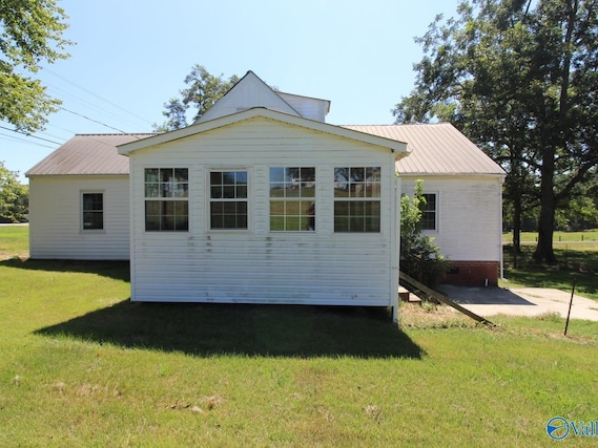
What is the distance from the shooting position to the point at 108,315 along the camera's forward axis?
709 centimetres

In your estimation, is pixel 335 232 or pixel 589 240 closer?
pixel 335 232

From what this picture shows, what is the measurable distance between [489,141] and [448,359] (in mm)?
17926

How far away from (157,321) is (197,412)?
3.65 m

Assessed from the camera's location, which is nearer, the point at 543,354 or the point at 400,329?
the point at 543,354

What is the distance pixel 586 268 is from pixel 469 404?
18.8 metres

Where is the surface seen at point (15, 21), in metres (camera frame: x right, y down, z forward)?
(-11.21, -8.02, 14.47)

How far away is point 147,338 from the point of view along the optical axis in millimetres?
5825

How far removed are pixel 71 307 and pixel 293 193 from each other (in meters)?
5.17

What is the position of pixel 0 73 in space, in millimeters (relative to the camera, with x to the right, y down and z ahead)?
(-11337, -5710, 13908)

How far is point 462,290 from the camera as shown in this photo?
11.5 m

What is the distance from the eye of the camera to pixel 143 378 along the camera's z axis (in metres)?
4.24

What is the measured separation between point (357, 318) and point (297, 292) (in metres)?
1.30

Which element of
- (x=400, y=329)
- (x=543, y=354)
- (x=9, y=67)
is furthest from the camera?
(x=9, y=67)

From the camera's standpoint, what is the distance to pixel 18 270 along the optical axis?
39.8 ft

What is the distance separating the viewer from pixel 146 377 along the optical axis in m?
4.27

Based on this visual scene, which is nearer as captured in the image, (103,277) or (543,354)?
(543,354)

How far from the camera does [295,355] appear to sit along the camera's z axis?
522 cm

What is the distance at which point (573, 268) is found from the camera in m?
18.1

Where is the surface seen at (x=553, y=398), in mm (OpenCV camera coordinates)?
(2749, 1886, 3990)

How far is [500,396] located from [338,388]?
1745mm

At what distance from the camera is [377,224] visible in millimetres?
7308

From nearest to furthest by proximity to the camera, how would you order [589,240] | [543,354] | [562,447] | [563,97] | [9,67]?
[562,447] < [543,354] < [9,67] < [563,97] < [589,240]
